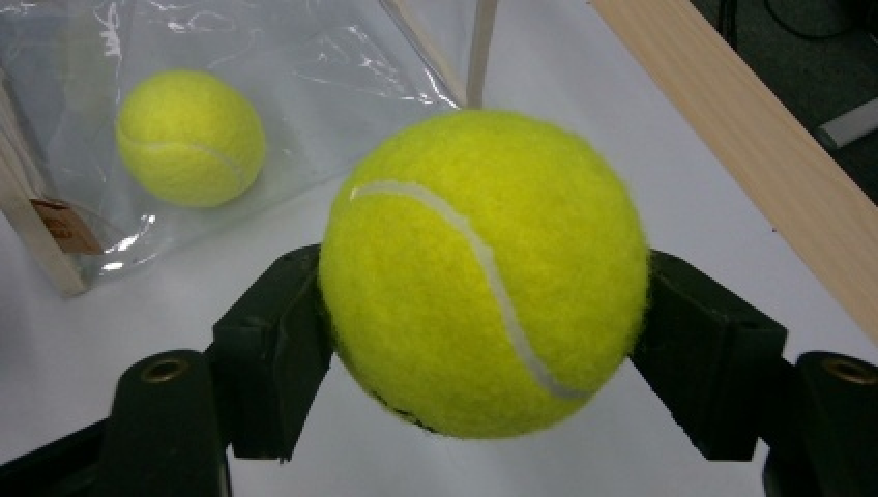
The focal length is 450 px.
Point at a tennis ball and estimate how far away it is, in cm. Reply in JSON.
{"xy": [485, 266], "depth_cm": 6.6}
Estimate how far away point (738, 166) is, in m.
0.309
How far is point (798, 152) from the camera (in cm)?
31.8
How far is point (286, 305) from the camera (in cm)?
7.2
